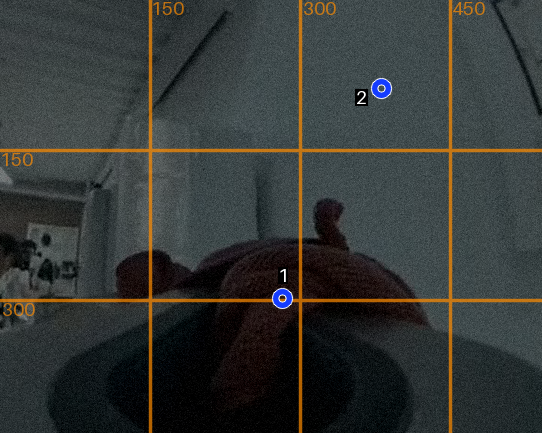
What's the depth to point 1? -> 98 mm
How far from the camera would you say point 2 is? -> 564 mm
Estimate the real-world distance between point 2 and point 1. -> 604 mm
